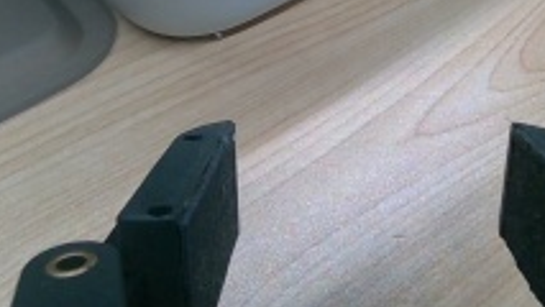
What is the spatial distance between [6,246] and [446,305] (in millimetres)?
104

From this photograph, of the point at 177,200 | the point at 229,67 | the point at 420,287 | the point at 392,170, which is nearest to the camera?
the point at 177,200

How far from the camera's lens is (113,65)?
17.5 centimetres

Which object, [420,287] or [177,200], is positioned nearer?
[177,200]

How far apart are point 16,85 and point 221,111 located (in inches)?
2.43

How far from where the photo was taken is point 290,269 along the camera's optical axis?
0.13m

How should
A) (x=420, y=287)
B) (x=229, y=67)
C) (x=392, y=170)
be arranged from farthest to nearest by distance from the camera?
(x=229, y=67) > (x=392, y=170) > (x=420, y=287)

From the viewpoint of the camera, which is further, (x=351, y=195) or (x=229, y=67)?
(x=229, y=67)

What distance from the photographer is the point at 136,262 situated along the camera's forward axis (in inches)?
2.85

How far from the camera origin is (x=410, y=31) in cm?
18.0

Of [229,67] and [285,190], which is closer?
[285,190]

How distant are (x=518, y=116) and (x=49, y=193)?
130mm

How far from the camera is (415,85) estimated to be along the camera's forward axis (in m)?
0.17

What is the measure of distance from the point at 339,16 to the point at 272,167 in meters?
0.07

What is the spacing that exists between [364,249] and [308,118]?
0.142 feet

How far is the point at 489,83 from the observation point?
16.5 cm

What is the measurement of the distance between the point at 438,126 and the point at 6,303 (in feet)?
0.38

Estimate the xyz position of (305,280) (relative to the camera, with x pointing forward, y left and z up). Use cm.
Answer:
(13.0, -0.8, -2.9)

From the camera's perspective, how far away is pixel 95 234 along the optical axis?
0.458ft

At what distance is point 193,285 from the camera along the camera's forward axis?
7.4 centimetres

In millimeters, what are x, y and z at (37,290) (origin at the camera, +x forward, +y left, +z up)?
(65, 26, -15)

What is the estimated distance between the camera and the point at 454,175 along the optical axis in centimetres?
14.5

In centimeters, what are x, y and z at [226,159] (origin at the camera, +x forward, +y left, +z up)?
(9.5, 0.8, -0.1)
